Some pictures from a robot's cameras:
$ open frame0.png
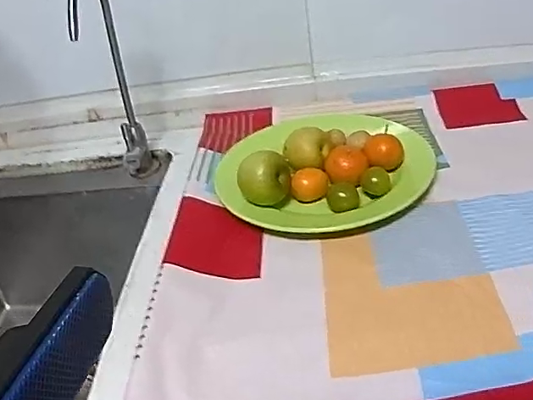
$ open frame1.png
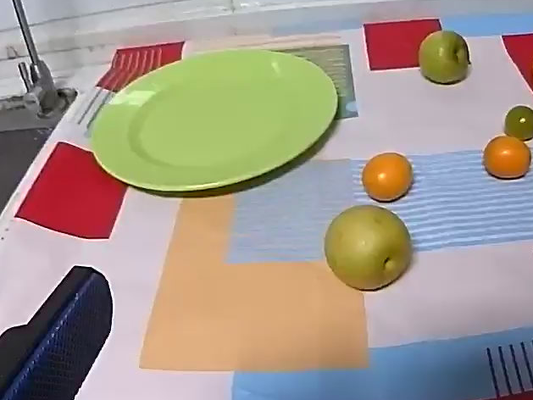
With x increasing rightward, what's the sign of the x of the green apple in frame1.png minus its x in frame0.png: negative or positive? Positive.
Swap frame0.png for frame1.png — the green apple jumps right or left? Right.
